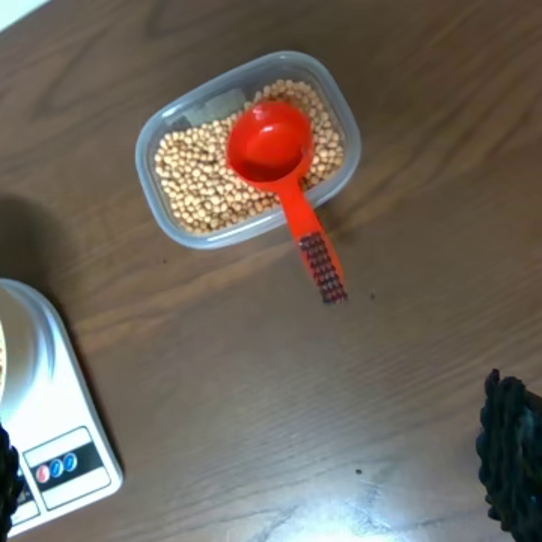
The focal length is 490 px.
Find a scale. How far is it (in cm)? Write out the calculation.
Position in the image: (70, 468)
Edge pixels: (51, 306), (66, 512)
Span in the image = √((66 - 51)² + (512 - 306)²) = 207 px
Physical span ≈ 17.6 cm
Depth = focal length × physical span / span in the image = 490 × 17.6 / 207 = 41.7 cm
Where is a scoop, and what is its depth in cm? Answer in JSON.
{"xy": [270, 137], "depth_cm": 36.9}
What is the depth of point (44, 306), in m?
0.432
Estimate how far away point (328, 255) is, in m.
0.325
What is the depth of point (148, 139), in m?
0.374
